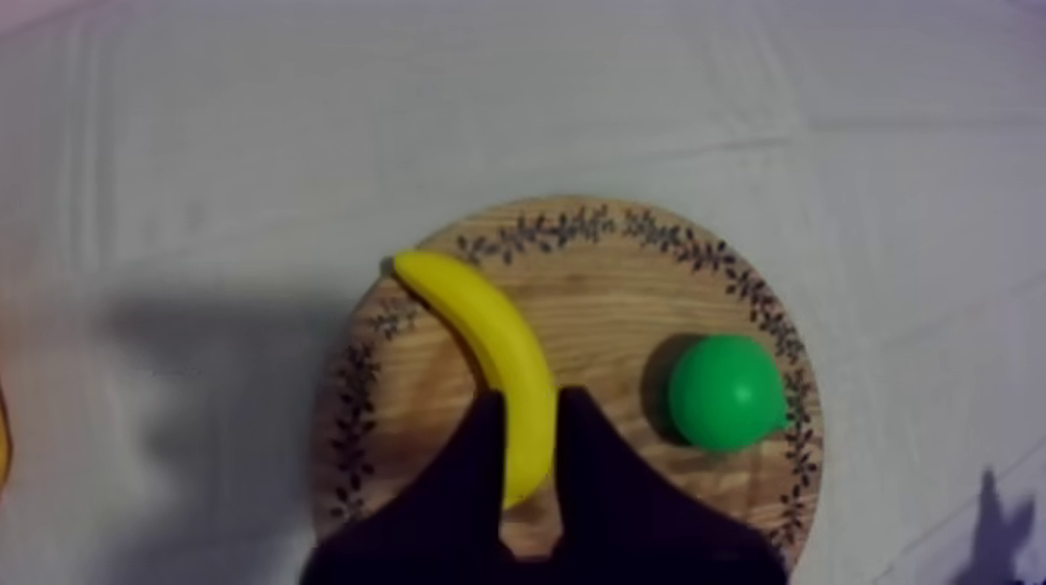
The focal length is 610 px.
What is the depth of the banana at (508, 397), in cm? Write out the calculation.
Real size ≈ 12.9 cm
Opposite edges: (442, 254), (545, 477)
Apparent size = √((545 - 442)² + (477 - 254)²) = 246 px
Depth = focal length · real size / apparent size = 610 · 12.9 / 246 = 32.0 cm
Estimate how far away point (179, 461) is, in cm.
29.7
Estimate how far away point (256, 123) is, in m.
0.344
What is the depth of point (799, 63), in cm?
45.3
